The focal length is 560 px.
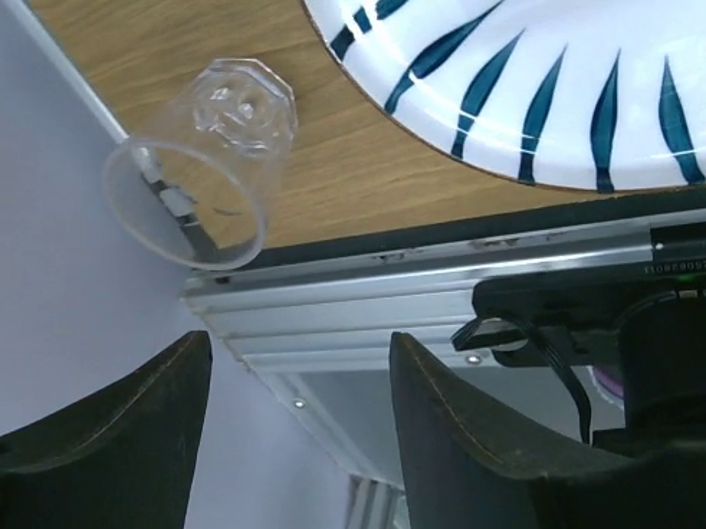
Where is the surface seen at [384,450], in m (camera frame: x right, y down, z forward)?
(0.027, 0.163, 0.491)

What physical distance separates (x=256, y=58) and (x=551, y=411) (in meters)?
0.29

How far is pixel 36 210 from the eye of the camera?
284 mm

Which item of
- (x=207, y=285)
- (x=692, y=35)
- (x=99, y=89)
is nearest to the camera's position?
(x=692, y=35)

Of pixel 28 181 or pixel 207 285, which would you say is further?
pixel 207 285

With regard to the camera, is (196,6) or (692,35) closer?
(692,35)

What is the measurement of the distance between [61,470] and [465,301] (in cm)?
27.5

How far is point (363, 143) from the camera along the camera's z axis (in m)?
0.26

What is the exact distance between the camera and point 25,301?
274mm

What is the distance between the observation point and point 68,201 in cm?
30.2

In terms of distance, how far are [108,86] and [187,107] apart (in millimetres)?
74

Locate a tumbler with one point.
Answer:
(206, 171)

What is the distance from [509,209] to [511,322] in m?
0.08

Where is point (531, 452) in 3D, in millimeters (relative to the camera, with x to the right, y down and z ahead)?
(22, 24, 72)

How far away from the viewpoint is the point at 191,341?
131 millimetres

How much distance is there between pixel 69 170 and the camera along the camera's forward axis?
303mm

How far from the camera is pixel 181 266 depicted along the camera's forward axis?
37.8 cm

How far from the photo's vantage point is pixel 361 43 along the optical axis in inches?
7.66
